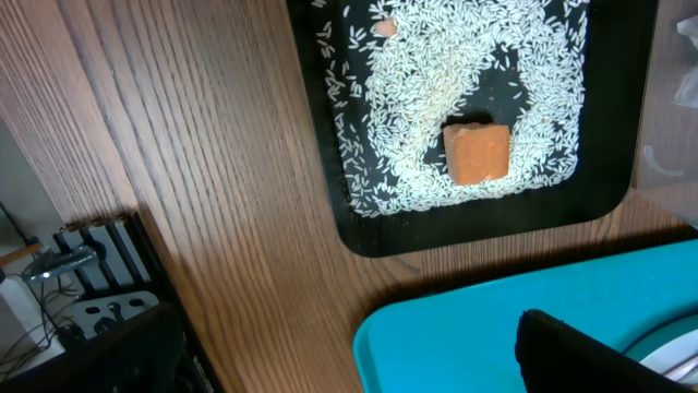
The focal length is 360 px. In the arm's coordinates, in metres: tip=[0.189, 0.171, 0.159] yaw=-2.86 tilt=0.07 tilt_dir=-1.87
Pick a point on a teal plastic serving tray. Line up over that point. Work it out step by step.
Teal plastic serving tray: pixel (434, 342)
Where the gripper would land: (339, 154)
Error right in the picture: about 0.086 m
Error up in the picture: about -0.177 m
Picture right, in the arm's axes = (cos(yaw), sin(yaw)) = (cos(-2.86), sin(-2.86)) = (-0.961, -0.278)
Picture up, in the arm's axes = (-sin(yaw), cos(yaw)) = (0.278, -0.961)
Move = error right * picture right + error up * picture up = 0.086 * (-0.961, -0.278) + (-0.177) * (0.278, -0.961) = (-0.132, 0.146) m
Target = tip + move = (0.189, 0.171) + (-0.132, 0.146) = (0.057, 0.317) m
Distance to move = sqrt((-0.132)^2 + 0.146^2) = 0.197 m
Lined up before the move (within 0.02 m)? 0.197 >= 0.02, so no
